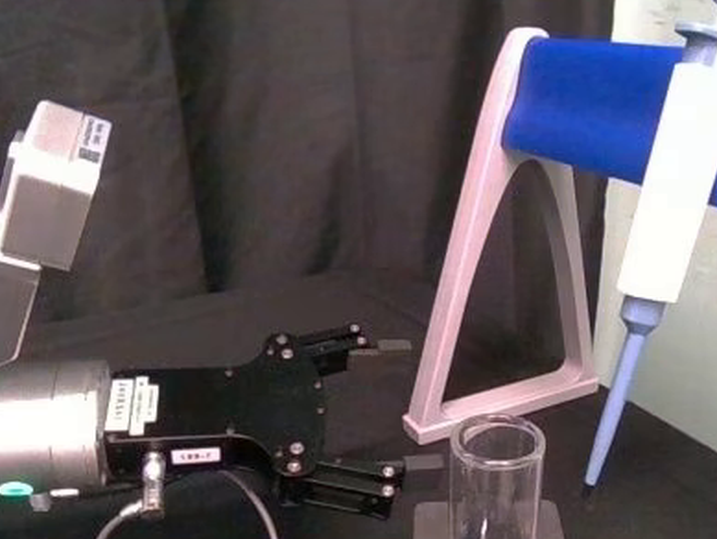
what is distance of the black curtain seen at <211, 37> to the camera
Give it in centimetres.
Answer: 71.4 cm
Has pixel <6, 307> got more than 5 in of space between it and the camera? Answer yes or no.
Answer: Yes
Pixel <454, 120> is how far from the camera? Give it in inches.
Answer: 32.0 in
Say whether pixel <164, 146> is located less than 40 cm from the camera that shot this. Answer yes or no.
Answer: No
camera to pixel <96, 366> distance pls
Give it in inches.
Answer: 13.5 in
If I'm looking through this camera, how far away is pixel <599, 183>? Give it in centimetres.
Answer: 86.5 cm
